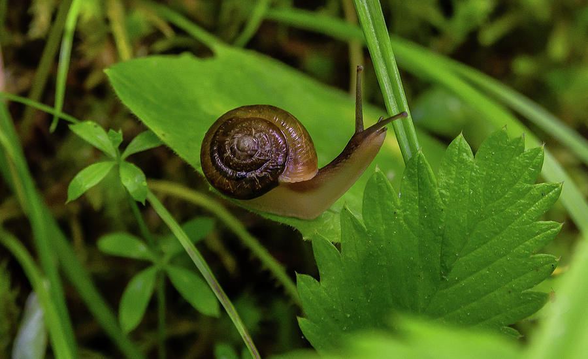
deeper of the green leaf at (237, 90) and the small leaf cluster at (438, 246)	the green leaf
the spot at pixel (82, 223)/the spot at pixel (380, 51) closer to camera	the spot at pixel (380, 51)
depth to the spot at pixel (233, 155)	3.3 inches
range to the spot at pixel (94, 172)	3.3 inches
